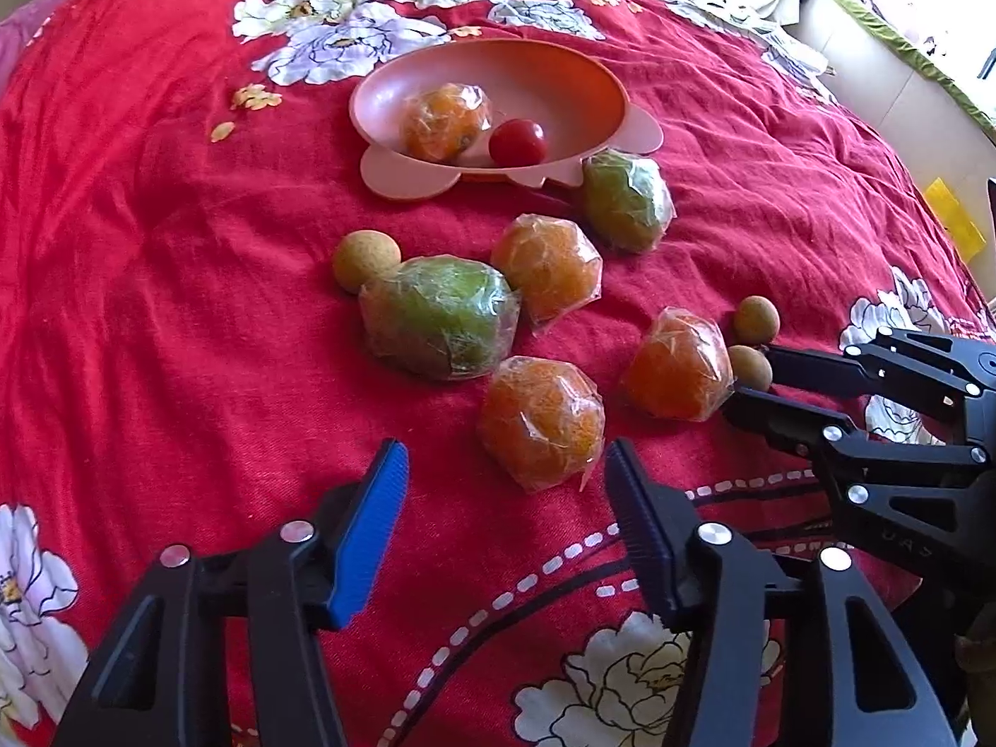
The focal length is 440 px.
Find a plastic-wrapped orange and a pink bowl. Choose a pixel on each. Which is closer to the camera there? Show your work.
Plastic-wrapped orange: pixel (543, 425), depth ≈ 11.9 cm
Pink bowl: pixel (574, 77), depth ≈ 23.8 cm
Compare the depths: 11.9 < 23.8
Closer to the camera: plastic-wrapped orange
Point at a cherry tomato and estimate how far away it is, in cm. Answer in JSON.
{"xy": [518, 142], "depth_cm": 19.7}
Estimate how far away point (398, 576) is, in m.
0.111
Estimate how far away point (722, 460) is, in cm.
14.4
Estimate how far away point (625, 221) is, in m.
0.182
